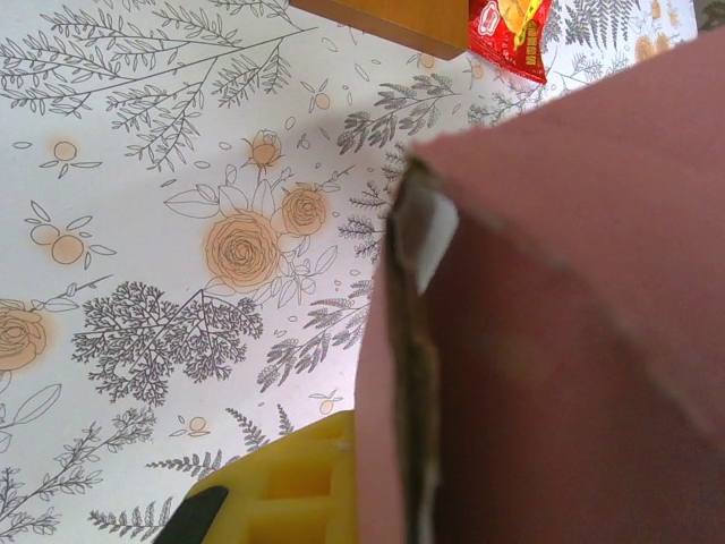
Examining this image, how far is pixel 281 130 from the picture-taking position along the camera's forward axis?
0.242m

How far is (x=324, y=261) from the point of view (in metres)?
0.259

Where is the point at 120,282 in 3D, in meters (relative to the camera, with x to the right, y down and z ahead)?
(-0.113, 0.005, 0.202)

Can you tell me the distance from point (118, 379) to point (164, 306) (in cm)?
3.8

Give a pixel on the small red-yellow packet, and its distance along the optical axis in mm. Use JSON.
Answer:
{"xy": [510, 25], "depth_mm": 319}

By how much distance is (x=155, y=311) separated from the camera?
21.0 cm

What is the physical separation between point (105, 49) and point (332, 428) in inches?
8.04

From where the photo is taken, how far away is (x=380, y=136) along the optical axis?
0.277 metres

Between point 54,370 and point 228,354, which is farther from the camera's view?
point 228,354

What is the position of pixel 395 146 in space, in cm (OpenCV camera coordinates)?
(1.9, -8.1, 28.4)

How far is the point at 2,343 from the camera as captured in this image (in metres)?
0.180

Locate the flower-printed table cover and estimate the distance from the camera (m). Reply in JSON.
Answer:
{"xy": [159, 238], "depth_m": 0.210}

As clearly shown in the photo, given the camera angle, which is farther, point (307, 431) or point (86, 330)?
point (86, 330)

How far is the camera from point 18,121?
0.180 m

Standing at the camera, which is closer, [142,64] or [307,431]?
[307,431]

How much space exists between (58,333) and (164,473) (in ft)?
0.274

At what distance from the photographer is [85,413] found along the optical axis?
196mm

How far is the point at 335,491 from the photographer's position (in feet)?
0.207

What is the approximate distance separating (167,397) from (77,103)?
0.458 feet
